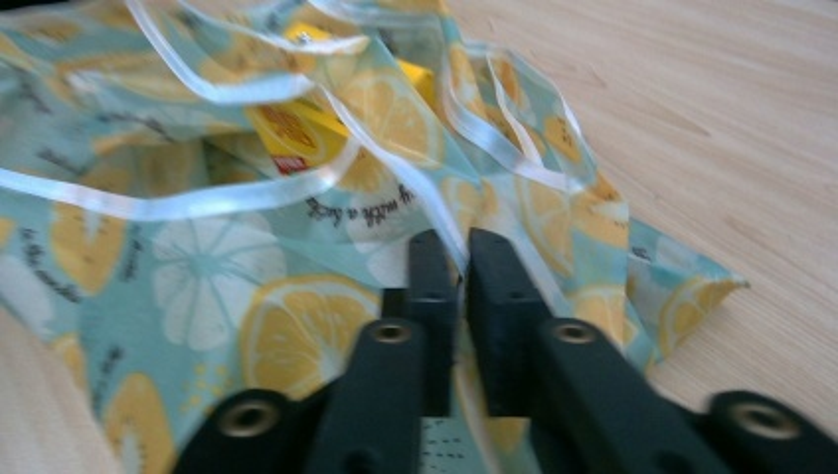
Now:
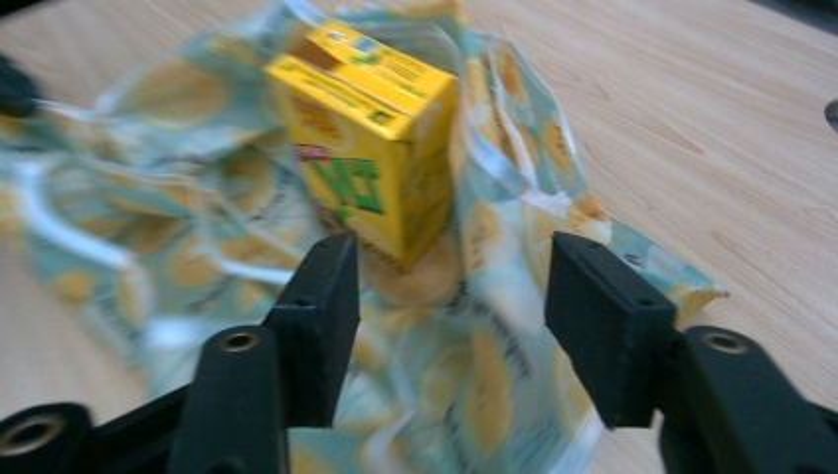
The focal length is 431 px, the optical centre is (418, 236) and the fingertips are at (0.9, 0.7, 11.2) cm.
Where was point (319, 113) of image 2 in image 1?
[289, 121]
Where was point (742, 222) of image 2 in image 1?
[757, 205]
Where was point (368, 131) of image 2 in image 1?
[339, 135]
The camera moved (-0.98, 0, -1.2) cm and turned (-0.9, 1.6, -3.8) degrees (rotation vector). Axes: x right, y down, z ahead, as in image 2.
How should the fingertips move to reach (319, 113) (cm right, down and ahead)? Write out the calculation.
Match in image 1: (289, 121)
Lens distortion: small
Without the rotation = (289, 121) rotated by (0.9, -1.6, 3.8) degrees = (283, 104)
Parallax in x = 283 - 319 = -36 px
Pixels from centre = 283 - 418 = -135 px
Depth = (focal length * move right - pixels from centre * move ahead) / parallax = (431 * (-0.98) - (-135) * (-1.2)) / (-36) = (-422.38 - 162) / (-36) = -584.38 / (-36) = 16.2 cm
Right of the camera = (x - centre x) * depth / focal length = (319 - 418) * 16.2 / 431 = -3.7 cm
Down from the camera = (y - centre y) * depth / focal length = (113 - 236) * 16.2 / 431 = -4.6 cm
From the fingertips = (right, down, depth) - fingertips = (-3.7, -4.6, 16.2) - (0.9, 0.7, 11.2) = (-4.6, -5.3, 5.0) cm
Between the fingers? no
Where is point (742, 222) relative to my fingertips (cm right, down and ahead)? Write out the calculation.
Match in image 1: (757, 205)
Lens distortion: small
Without the rotation = (757, 205) rotated by (0.9, -1.6, 3.8) degrees = (740, 221)
Parallax in x = 740 - 742 = -2 px, too small to triangulate
Depth by eye ~ 24.9 cm
Right of the camera ~ 18.9 cm
Down from the camera ~ -0.8 cm
From the fingertips = (right, down, depth) - fingertips = (18.9, -0.8, 24.9) - (0.9, 0.7, 11.2) = (18.0, -1.5, 13.7) cm
Between the fingers? no
